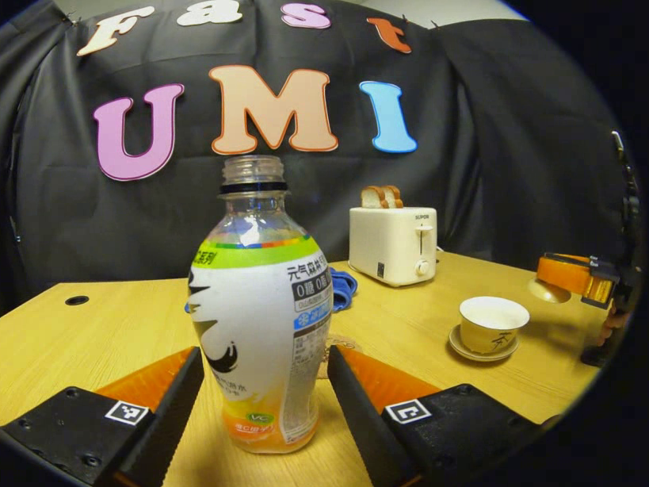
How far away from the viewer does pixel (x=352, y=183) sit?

74.8 centimetres

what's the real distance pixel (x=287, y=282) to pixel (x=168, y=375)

7.9 centimetres

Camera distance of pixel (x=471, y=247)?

80.6 centimetres

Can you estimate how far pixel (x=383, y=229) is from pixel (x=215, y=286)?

41.8 centimetres

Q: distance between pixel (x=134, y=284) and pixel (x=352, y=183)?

67.4 centimetres

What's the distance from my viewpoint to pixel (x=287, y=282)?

9.5 centimetres

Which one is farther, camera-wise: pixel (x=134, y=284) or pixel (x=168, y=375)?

pixel (x=134, y=284)

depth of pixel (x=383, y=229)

47.4 centimetres

